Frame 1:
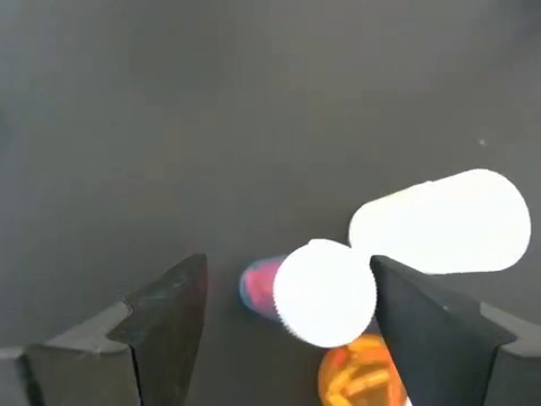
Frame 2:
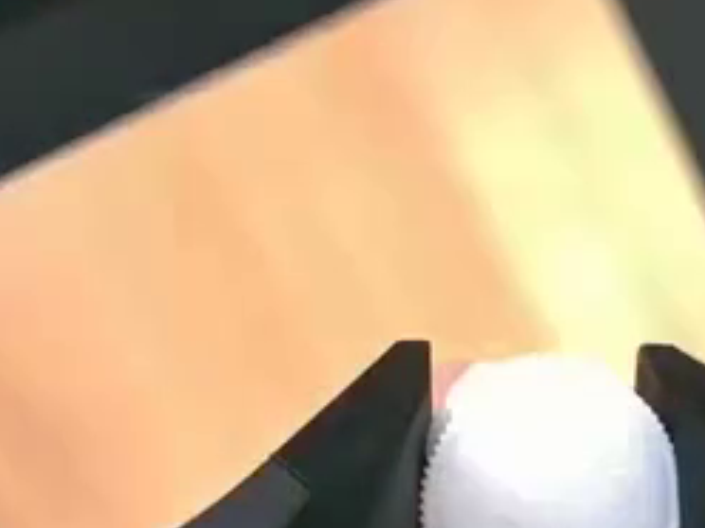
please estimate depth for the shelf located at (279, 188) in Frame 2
8.9 in
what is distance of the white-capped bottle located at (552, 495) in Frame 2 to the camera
3.4 in
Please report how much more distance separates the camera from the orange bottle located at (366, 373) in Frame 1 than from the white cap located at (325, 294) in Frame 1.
2.1 in
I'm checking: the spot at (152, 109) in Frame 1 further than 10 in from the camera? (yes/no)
No
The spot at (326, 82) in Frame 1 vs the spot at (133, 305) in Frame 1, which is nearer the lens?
The spot at (133, 305) in Frame 1
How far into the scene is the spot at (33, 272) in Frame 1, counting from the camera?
5.1 in
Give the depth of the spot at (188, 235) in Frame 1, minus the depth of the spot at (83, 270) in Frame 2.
-3.1 in
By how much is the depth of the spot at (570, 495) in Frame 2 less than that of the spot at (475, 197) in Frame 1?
1.1 in
